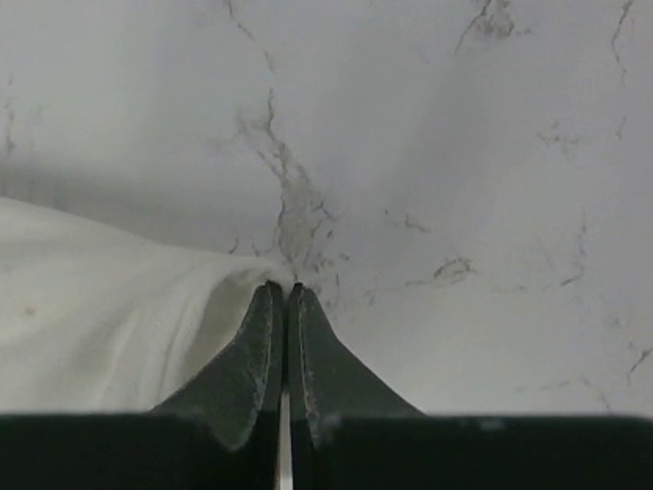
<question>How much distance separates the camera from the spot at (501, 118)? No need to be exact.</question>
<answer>Estimated at 0.18 m.</answer>
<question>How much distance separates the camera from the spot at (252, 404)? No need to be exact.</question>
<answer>Estimated at 0.08 m.</answer>
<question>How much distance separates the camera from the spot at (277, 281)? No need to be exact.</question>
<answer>Estimated at 0.18 m.</answer>
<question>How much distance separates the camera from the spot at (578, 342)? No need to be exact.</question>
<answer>Estimated at 0.20 m.</answer>
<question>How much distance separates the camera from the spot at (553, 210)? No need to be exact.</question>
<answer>Estimated at 0.19 m.</answer>
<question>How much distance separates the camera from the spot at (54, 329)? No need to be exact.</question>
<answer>Estimated at 0.17 m.</answer>
